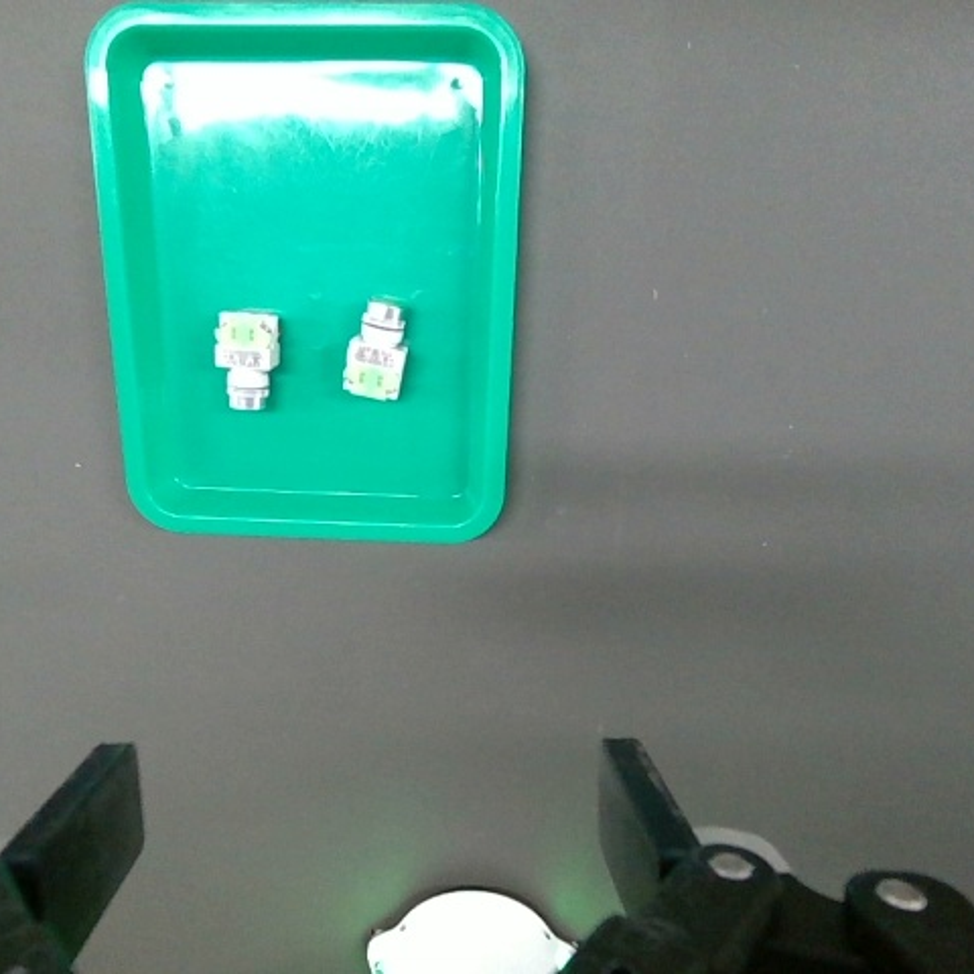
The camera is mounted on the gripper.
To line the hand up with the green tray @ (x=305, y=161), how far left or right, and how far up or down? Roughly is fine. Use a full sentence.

Along its own axes, the gripper should go toward the green tray by 7 cm to the left and 25 cm up.

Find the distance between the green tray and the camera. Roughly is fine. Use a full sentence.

The green tray lies at roughly 50 cm from the camera.

